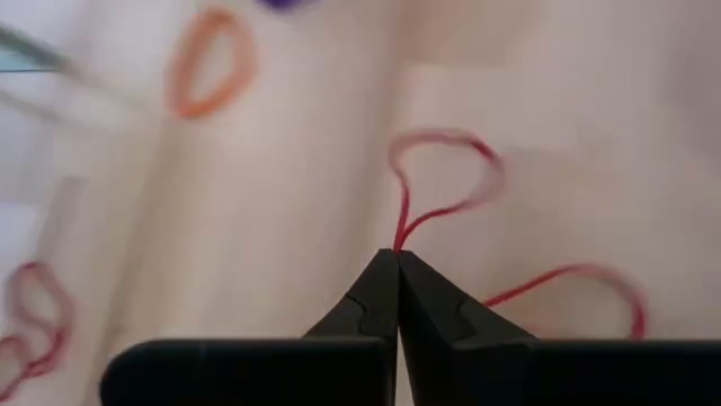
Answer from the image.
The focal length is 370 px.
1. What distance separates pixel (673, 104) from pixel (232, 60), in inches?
8.0
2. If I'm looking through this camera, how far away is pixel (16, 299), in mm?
230
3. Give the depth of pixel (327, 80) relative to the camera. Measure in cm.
17.7
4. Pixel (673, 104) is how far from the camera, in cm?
12.1
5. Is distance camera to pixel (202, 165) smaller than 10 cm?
no
